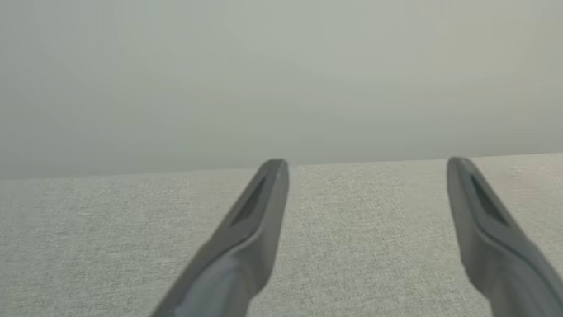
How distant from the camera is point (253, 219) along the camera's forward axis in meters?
0.09

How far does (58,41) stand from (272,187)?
0.54 m

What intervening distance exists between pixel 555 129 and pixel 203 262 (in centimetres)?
82.3

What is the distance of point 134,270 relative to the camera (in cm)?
27.6

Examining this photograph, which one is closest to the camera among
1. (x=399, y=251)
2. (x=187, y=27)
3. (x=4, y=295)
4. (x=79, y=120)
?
(x=4, y=295)

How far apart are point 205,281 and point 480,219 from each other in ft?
0.18

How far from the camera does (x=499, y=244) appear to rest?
0.238 ft

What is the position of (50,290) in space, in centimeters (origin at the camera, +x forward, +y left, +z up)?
(26.2, 13.5, -7.8)

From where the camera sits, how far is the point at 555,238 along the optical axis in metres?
0.31

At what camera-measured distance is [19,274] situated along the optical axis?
273 millimetres

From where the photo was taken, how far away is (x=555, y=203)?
1.202ft

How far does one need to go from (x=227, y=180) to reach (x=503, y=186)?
0.925 feet

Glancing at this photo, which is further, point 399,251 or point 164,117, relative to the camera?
point 164,117

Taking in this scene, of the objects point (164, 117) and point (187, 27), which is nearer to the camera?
point (187, 27)

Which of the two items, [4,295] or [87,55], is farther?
[87,55]

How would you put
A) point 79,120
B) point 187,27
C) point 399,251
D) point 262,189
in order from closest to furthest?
point 262,189, point 399,251, point 187,27, point 79,120

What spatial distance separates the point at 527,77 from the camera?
0.63 metres

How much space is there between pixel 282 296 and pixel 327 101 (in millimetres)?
403

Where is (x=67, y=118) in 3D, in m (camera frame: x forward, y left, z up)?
(0.589, 0.284, 0.055)

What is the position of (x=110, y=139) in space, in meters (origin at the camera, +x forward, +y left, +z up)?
(0.611, 0.237, 0.028)

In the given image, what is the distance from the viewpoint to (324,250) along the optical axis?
0.29 metres

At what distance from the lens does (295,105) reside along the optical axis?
2.006 ft

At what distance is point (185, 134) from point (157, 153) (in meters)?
0.05
